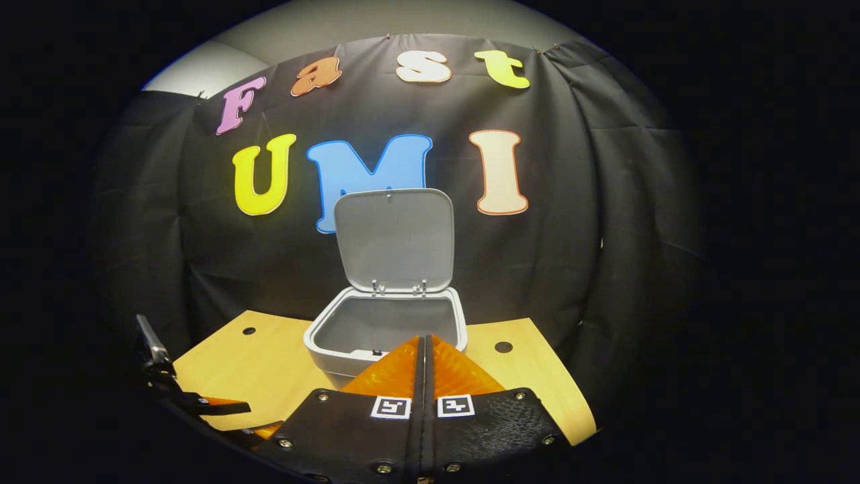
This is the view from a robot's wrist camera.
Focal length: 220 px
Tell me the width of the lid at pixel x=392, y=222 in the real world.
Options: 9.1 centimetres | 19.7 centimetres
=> 19.7 centimetres
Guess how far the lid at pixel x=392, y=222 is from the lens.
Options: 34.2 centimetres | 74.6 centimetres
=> 34.2 centimetres
